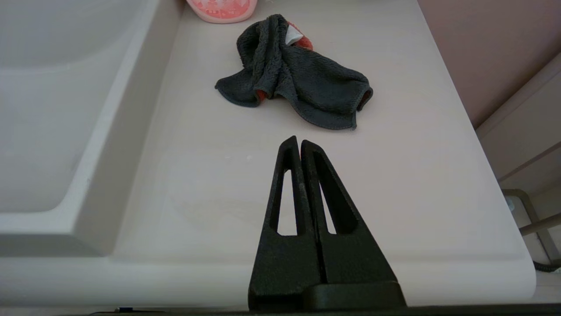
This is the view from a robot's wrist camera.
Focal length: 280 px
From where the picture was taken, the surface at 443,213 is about 0.270 metres away.
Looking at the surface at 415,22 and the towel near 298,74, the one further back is the surface at 415,22.
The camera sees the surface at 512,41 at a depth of 0.538 metres.
